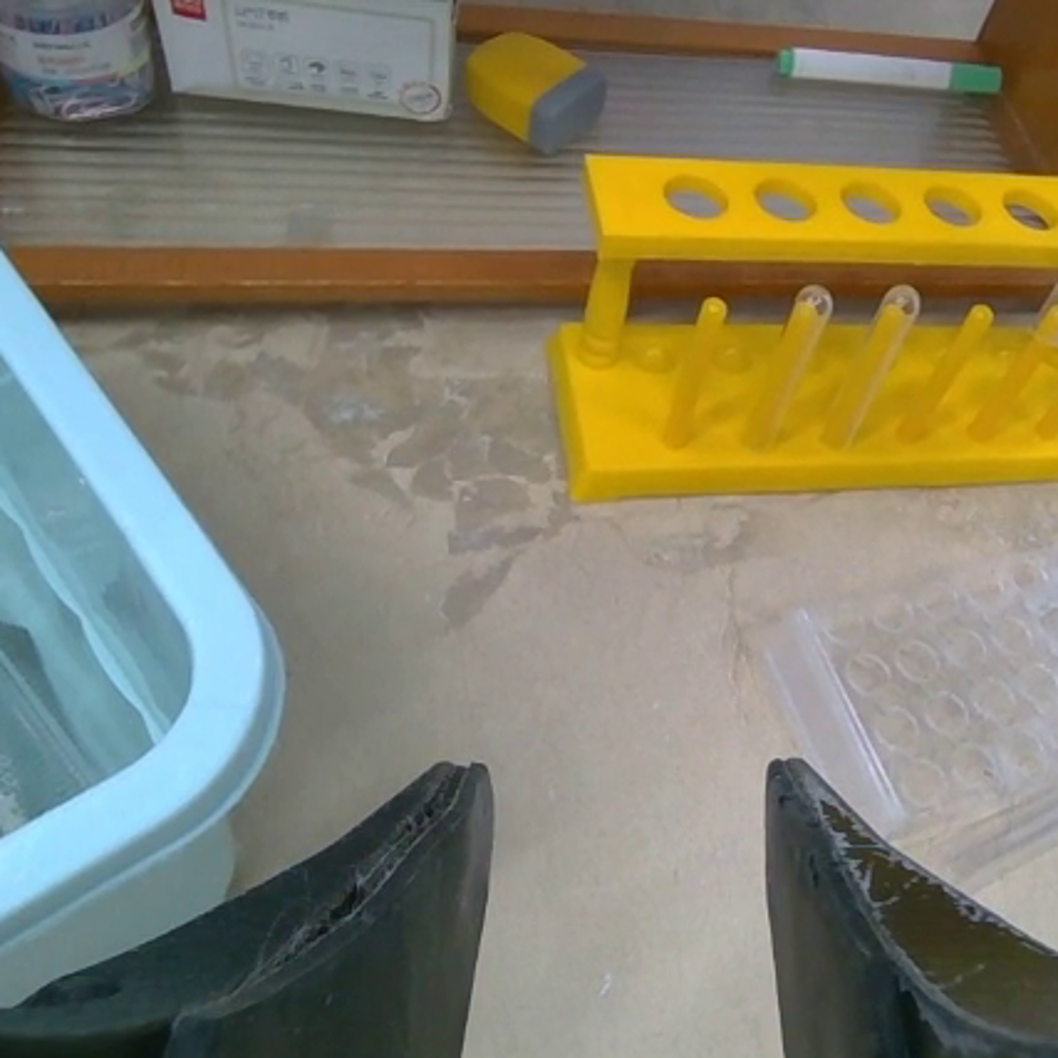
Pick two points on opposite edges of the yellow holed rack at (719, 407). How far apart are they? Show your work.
Actual span ≈ 11.4 cm
Edge pixels: (853, 487), (866, 170)
Span in pixels = √((866 - 853)² + (487 - 170)²) = 317 px
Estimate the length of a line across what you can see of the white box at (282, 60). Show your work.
Actual span ≈ 11.1 cm
Edge pixels: (167, 60), (452, 60)
Span in pixels = 452 - 167 = 285 px
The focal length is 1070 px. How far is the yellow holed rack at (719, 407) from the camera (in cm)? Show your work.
Distance from the camera = focal length × actual span / span in pixels = 1070 × 11.4 / 317 = 38.5 cm
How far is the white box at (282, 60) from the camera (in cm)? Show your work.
Distance from the camera = focal length × actual span / span in pixels = 1070 × 11.1 / 285 = 41.7 cm
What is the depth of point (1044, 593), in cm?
41.0
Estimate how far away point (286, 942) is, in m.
0.082
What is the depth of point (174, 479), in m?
0.360
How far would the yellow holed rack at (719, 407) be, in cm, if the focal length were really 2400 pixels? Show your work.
Distance from the camera = focal length × actual span / span in pixels = 2400 × 11.4 / 317 = 86.3 cm
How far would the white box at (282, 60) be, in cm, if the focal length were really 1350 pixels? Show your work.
Distance from the camera = focal length × actual span / span in pixels = 1350 × 11.1 / 285 = 52.6 cm
